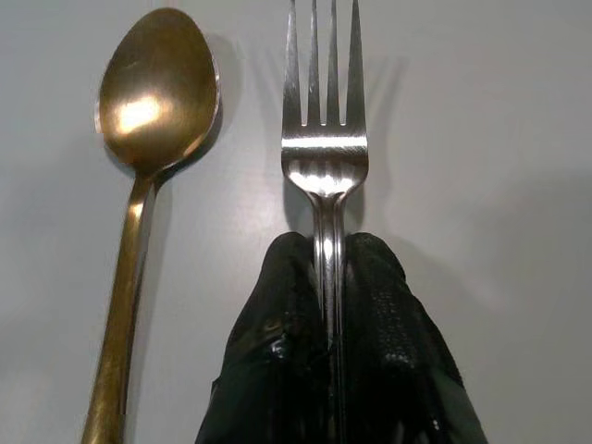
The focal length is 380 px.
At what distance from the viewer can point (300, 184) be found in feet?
0.35

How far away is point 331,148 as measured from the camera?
0.11m

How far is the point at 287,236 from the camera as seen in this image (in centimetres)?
10.1

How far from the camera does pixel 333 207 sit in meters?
0.10

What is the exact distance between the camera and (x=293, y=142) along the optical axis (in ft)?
0.36

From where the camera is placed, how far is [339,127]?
0.11 meters

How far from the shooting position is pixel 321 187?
105 millimetres

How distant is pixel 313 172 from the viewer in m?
0.11
